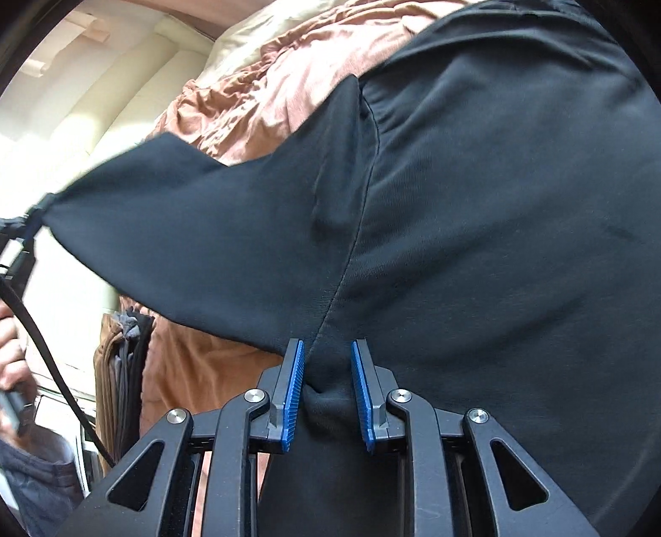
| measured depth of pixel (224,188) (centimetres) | 20.4 |
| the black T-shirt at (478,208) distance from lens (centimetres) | 11.9 |
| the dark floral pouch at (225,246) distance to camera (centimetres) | no dark floral pouch in this image |
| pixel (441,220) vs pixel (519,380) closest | pixel (519,380) |
